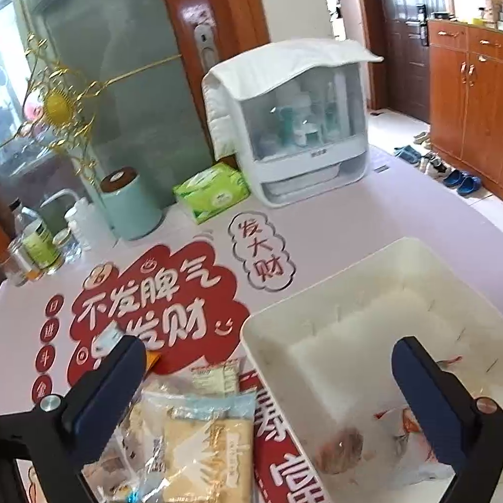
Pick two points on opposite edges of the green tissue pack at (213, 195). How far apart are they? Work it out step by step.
Physical size: about 9.2 cm
Endpoints: (200, 171), (222, 210)
Size in pixels = sqrt((222 - 200)^2 + (210 - 171)^2) = 45 px
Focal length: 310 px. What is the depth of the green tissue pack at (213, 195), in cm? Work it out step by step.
Distance from the camera = focal length * physical size / size in pixels = 310 * 9.2 / 45 = 63.4 cm
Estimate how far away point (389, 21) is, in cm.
212.3
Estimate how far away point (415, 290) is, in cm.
37.3
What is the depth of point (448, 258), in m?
0.409
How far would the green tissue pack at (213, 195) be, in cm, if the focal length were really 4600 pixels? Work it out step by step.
Distance from the camera = focal length * physical size / size in pixels = 4600 * 9.2 / 45 = 940.4 cm
